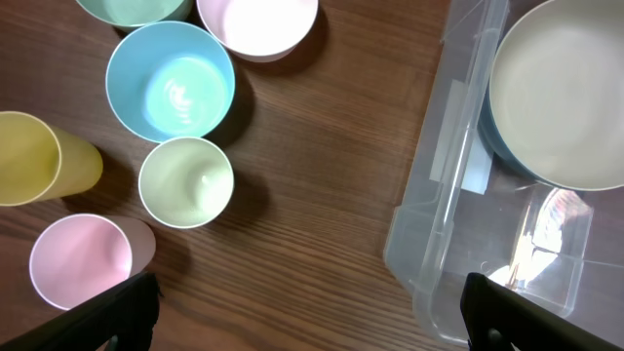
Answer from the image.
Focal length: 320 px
With the least rotation, the arm should get the cup off the edge of the image. Should the camera yaw left or right? Answer: Right
From the camera's perspective, if the gripper moves sideways to knock the cup aside, is the gripper side closest to the cup its right or left? Answer: Left
